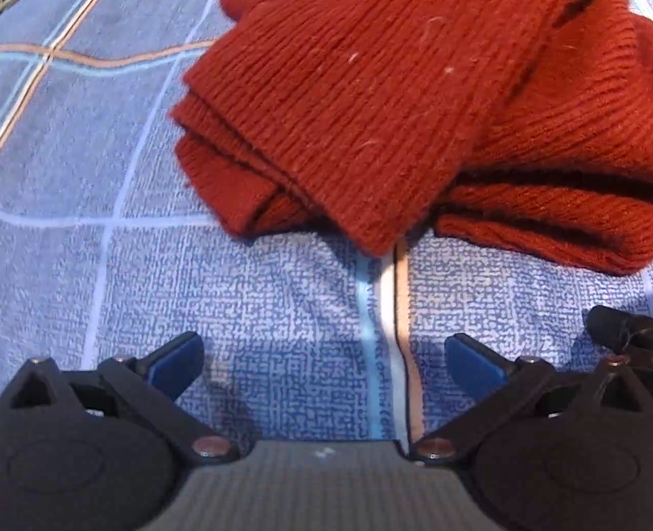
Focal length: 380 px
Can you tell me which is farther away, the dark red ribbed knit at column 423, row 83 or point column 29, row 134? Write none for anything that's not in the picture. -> Point column 29, row 134 lies farther out.
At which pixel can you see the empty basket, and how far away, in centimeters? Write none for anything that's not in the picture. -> none
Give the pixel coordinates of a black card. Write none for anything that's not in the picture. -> none
